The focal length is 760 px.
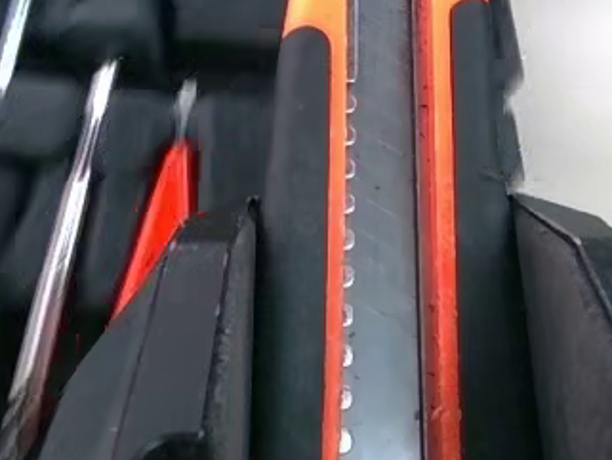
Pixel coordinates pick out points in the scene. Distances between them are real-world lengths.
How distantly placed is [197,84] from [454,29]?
0.093 m

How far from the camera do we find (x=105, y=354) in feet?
0.217

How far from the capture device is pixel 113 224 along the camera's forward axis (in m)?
0.158

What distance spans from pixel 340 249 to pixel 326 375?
15 mm

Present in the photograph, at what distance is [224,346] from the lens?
66 millimetres

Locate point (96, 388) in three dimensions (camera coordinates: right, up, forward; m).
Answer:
(-0.017, -0.013, 0.063)

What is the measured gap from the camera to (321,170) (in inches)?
3.58

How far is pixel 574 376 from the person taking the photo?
0.071 meters

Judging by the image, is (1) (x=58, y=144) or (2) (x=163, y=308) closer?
(2) (x=163, y=308)

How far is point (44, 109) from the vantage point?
16.7 centimetres

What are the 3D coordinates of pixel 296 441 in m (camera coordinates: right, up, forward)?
(-0.001, -0.021, 0.077)

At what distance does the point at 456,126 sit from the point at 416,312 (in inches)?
0.97

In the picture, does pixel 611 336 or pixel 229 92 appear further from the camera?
pixel 229 92

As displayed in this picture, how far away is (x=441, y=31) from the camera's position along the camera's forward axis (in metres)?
0.103

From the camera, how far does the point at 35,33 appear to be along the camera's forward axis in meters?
0.182

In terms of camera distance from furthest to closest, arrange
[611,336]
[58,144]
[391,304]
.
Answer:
1. [58,144]
2. [391,304]
3. [611,336]

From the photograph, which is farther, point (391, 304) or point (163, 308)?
point (391, 304)

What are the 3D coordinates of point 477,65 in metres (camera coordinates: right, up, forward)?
(0.023, 0.022, 0.101)

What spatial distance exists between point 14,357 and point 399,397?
92 mm

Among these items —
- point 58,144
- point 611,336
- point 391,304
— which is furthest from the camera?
point 58,144

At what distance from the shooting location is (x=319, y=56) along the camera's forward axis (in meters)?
0.099
